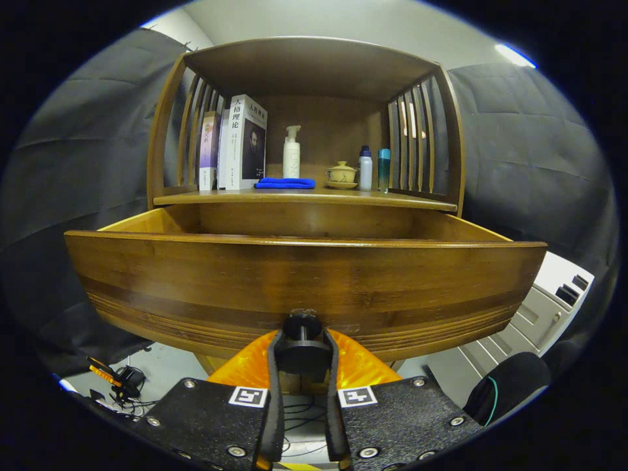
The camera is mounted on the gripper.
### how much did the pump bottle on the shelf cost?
Can't tell the price of the bottle from a photo.

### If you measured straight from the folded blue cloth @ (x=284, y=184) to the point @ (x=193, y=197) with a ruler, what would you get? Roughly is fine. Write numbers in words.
Twenty-four centimetres

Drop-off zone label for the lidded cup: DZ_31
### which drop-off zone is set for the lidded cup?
DZ_31

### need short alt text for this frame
Fisheye view of a gripper at the knob of an open wooden drawer, below a shelf holding books, bottles and a lidded cup.

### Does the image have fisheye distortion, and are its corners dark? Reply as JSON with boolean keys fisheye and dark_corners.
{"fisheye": true, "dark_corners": true}

